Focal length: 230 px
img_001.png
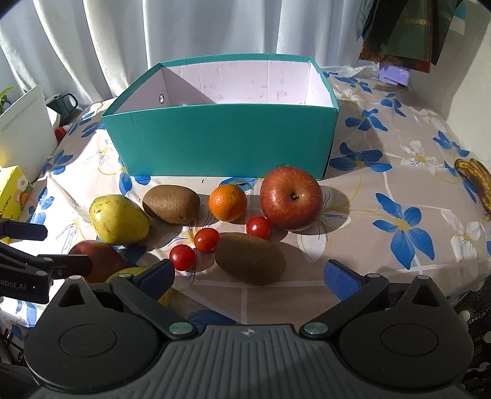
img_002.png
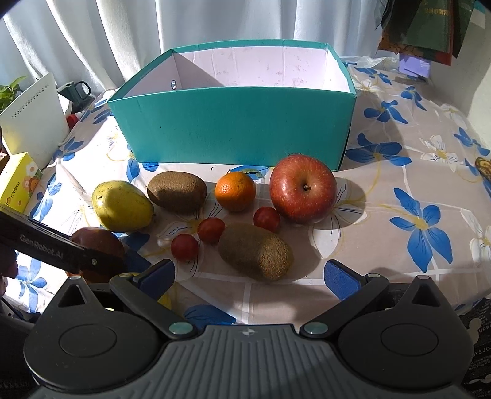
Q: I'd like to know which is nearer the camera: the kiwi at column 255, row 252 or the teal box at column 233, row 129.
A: In the depth comparison of the kiwi at column 255, row 252 and the teal box at column 233, row 129, the closer one is the kiwi.
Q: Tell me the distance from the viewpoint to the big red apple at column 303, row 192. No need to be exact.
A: From the lens, the big red apple at column 303, row 192 is about 20 cm away.
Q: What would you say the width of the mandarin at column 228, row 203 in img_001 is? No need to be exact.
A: The real-world width of the mandarin at column 228, row 203 in img_001 is close to 4 cm.
